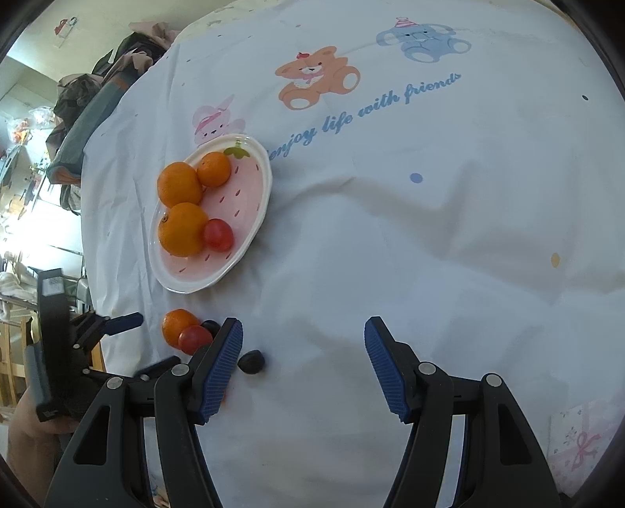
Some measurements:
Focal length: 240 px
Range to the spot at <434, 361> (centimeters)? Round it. It's about 13 cm away.
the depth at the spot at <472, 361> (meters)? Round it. Roughly 0.12 m from the viewpoint.
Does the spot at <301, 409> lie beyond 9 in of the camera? no
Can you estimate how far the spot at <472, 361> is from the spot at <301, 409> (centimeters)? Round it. Roughly 13 cm in a straight line.
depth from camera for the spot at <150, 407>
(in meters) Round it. 0.05 m or so.
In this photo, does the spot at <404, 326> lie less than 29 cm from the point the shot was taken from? yes
